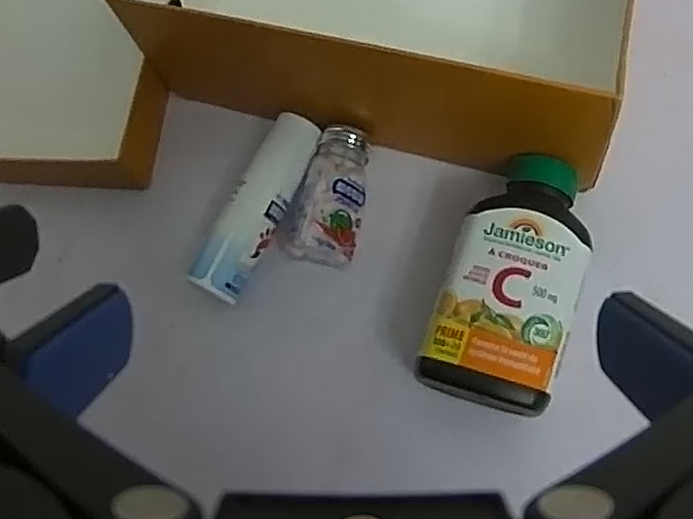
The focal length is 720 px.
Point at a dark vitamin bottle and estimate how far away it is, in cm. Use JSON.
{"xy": [523, 254], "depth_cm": 40.8}
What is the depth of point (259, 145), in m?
0.54
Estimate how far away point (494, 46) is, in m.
0.54
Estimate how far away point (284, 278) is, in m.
0.49
